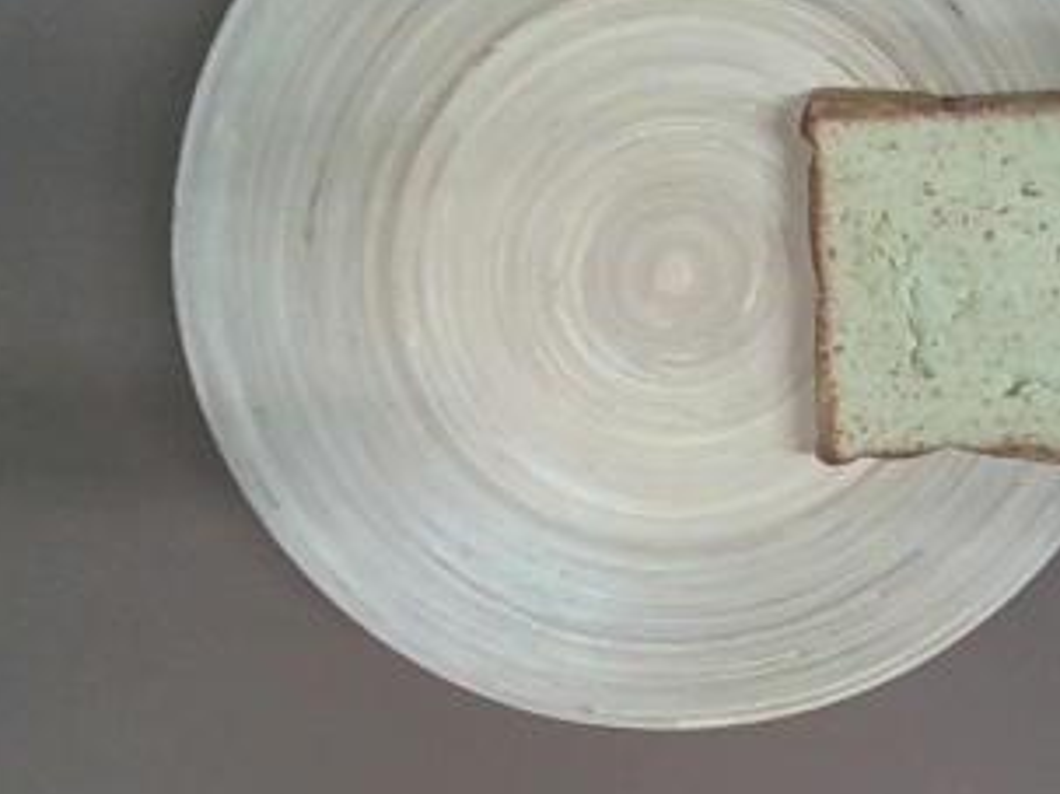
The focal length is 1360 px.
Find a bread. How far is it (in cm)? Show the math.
Position in the image: (1058, 278)
Endpoints: (1053, 96), (1058, 460)
Size in the image = √((1058 - 1053)² + (460 - 96)²) = 364 px
Actual size ≈ 10.9 cm
Depth = focal length × actual size / size in the image = 1360 × 10.9 / 364 = 40.7 cm
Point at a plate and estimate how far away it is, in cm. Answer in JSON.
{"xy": [498, 281], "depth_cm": 43.1}
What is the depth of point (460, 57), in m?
0.394
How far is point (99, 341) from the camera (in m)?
0.438
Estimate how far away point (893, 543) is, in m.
0.469
